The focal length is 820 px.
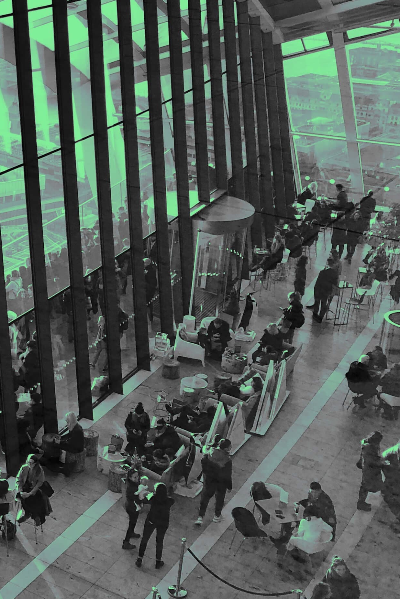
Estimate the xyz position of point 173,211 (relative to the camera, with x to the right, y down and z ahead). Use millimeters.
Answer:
(-255, -838, 7739)

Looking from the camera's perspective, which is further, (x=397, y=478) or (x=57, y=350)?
(x=57, y=350)

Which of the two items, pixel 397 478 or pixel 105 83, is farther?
pixel 105 83

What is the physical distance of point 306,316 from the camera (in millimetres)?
7440

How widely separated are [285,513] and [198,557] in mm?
825

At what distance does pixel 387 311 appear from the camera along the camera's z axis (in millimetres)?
7258

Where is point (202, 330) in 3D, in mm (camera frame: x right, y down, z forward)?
(25, 285, 7644)

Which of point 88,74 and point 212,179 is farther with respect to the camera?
point 88,74

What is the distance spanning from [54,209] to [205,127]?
267 centimetres

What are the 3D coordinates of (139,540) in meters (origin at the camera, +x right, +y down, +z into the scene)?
(-0.51, 2.00, 6.96)

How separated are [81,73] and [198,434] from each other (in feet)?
14.7

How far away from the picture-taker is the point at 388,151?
7.34 m

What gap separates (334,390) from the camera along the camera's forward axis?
7.30 metres

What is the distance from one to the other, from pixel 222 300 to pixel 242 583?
2437 mm

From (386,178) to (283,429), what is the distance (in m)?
2.43

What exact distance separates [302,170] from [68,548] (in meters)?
3.92

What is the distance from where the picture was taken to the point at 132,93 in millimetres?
8064

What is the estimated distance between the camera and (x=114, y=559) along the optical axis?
23.0ft

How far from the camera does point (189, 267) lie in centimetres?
771

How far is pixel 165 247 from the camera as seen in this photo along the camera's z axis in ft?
25.4

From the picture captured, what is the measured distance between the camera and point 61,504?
733 centimetres
